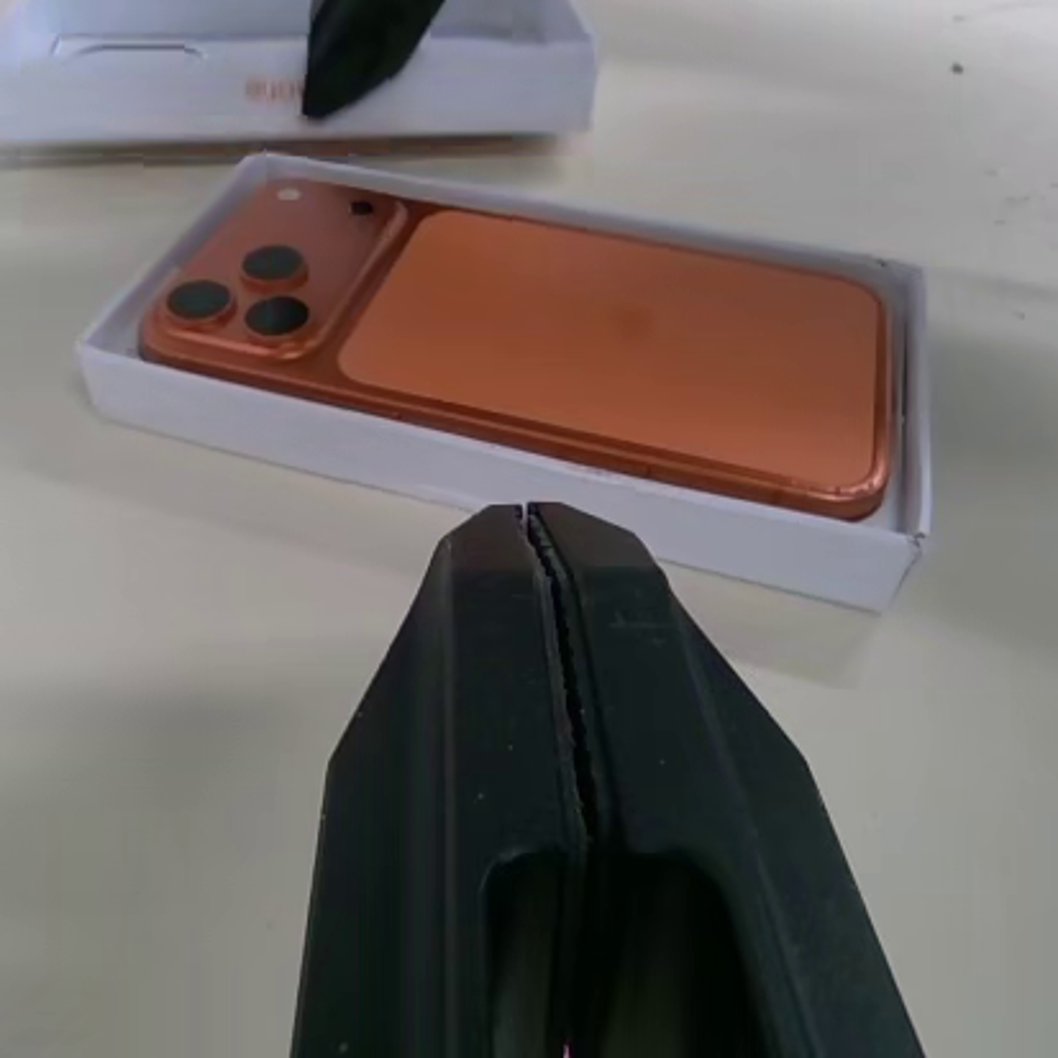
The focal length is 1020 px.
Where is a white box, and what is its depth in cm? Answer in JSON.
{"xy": [836, 559], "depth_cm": 18.9}
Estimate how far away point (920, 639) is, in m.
0.192
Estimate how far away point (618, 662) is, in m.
0.068
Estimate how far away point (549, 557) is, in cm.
8.0
